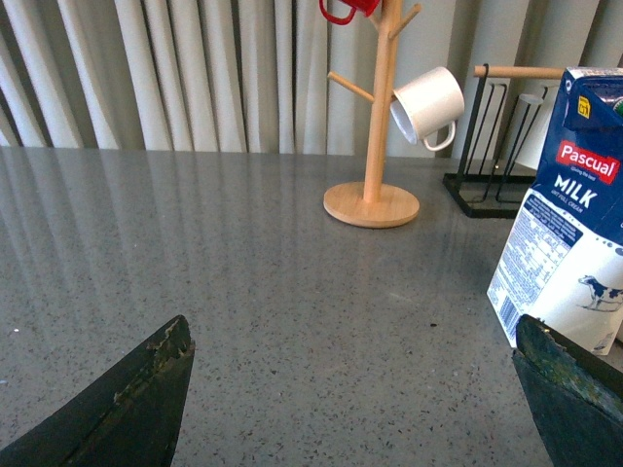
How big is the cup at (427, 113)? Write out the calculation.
Physical size ≈ 8.4 cm
Edges: (400, 128), (462, 96)
Size in pixels = √((462 - 400)² + (128 - 96)²) = 70 px
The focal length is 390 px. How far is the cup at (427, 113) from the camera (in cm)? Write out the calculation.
Distance from the camera = focal length × physical size / size in pixels = 390 × 8.4 / 70 = 46.8 cm
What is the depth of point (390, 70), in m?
0.433
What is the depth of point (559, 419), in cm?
8.2
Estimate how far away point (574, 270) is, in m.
0.254
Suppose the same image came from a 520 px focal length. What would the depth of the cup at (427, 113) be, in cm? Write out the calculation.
Distance from the camera = focal length × physical size / size in pixels = 520 × 8.4 / 70 = 62.4 cm
